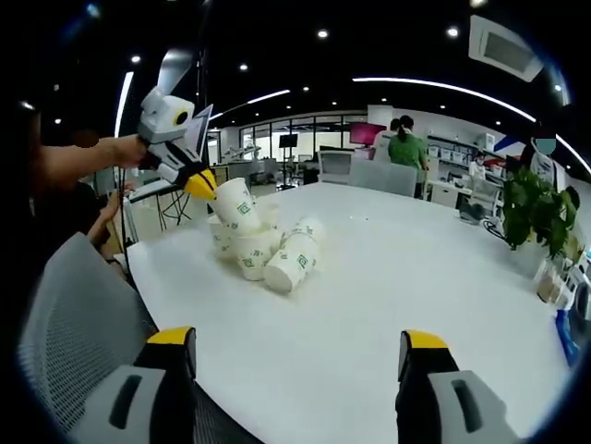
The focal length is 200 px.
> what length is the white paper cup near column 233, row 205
8.1 cm
